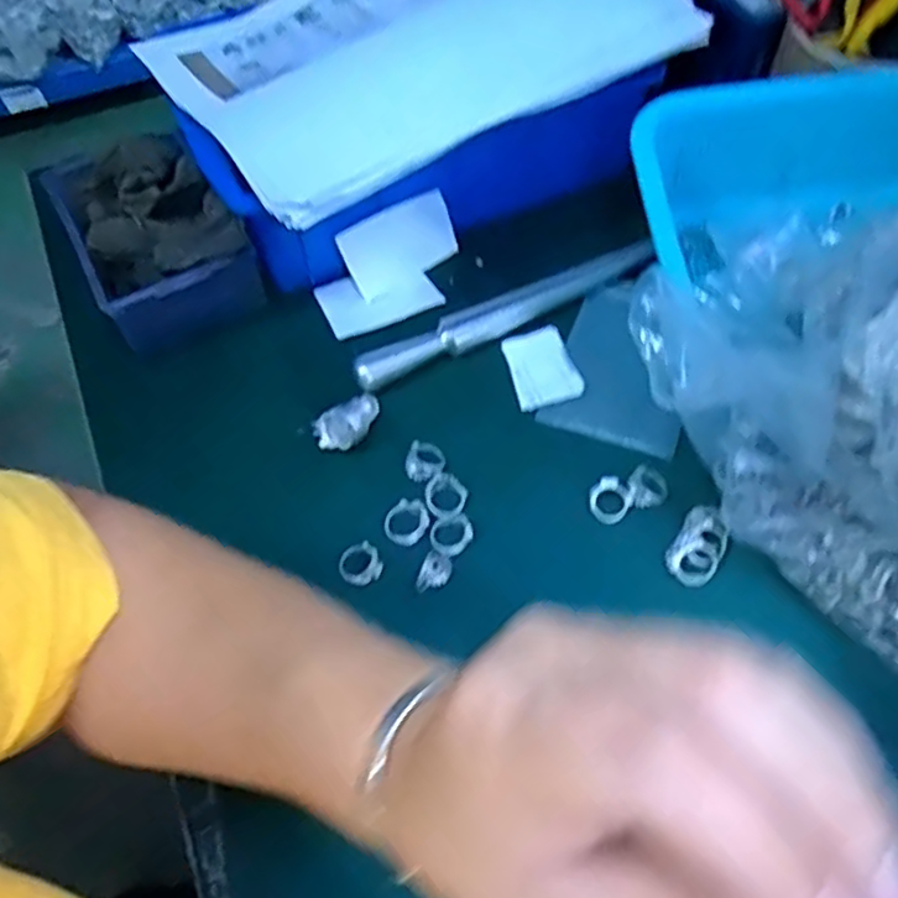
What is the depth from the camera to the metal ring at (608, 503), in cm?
41.4
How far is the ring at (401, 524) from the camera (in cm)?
41.6
